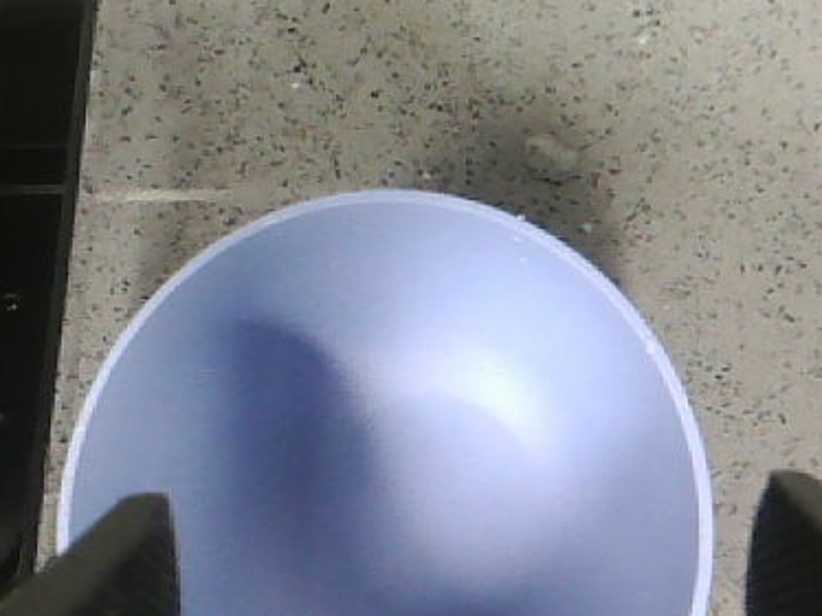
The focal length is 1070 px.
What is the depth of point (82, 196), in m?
0.35
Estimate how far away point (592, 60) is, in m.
0.33
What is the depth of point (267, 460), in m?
0.30
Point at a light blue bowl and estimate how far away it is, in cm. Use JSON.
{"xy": [396, 513], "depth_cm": 30.3}
